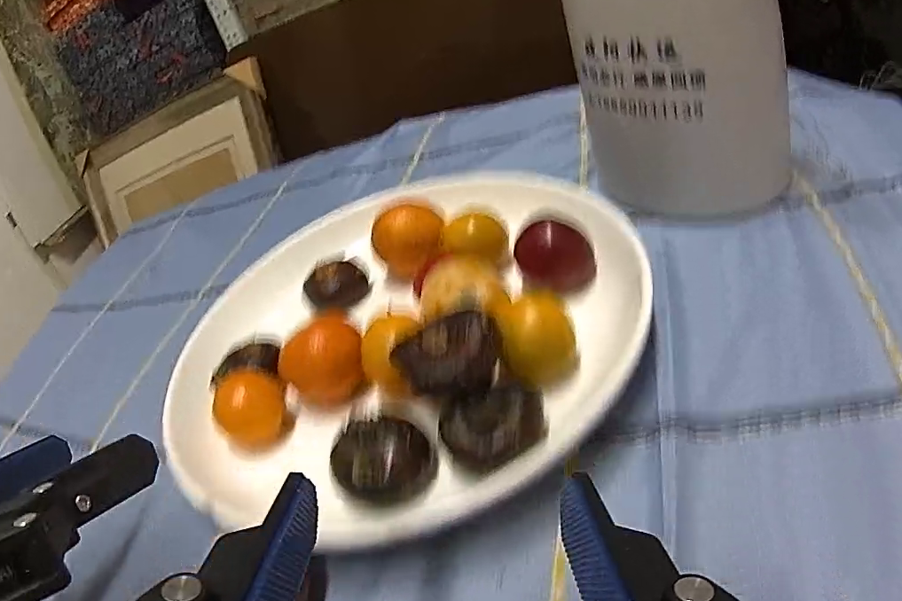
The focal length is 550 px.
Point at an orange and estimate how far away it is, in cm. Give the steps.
Position in the image: (321, 360)
Opposite edges: (297, 331), (356, 393)
Span in the image = √((356 − 297)² + (393 − 331)²) = 86 px
Actual span ≈ 4.0 cm
Distance from the camera = focal length × actual span / span in the image = 550 × 4.0 / 86 = 25.6 cm
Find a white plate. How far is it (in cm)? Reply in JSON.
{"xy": [232, 484], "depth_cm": 23.5}
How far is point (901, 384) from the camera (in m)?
0.173
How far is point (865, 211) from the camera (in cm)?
25.1
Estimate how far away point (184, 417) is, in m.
0.262
